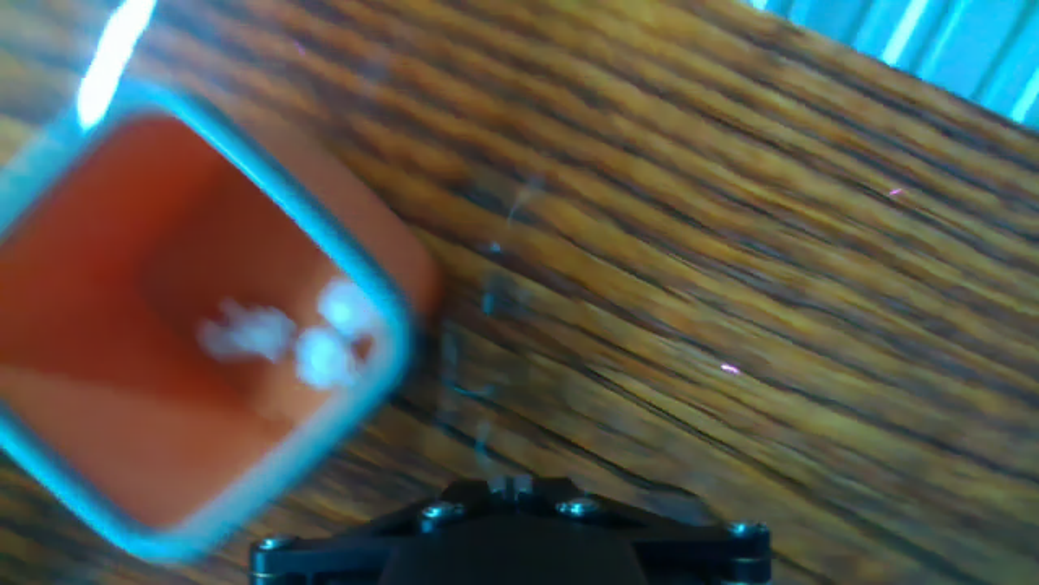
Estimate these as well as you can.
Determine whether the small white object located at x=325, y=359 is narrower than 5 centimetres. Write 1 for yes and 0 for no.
1
